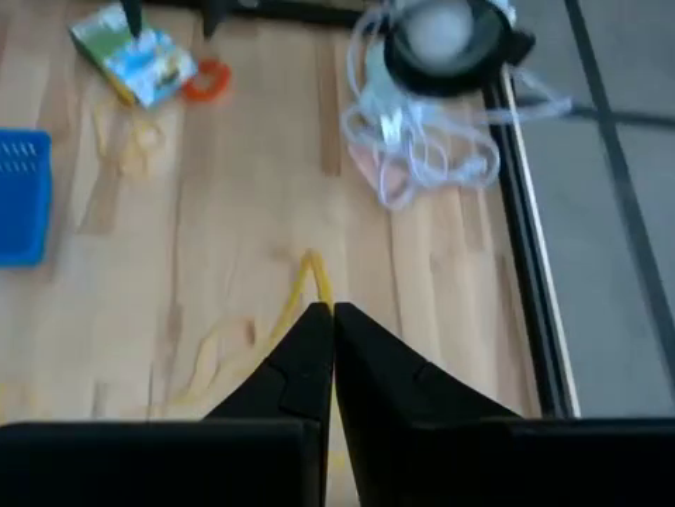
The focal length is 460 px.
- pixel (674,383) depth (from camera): 1.573 metres
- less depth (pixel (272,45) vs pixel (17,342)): pixel (17,342)
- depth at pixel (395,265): 0.472 metres
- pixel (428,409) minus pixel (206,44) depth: -0.439 metres
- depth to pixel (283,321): 0.423 metres
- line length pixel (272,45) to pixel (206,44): 0.075 metres
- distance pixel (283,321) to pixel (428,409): 0.369 metres
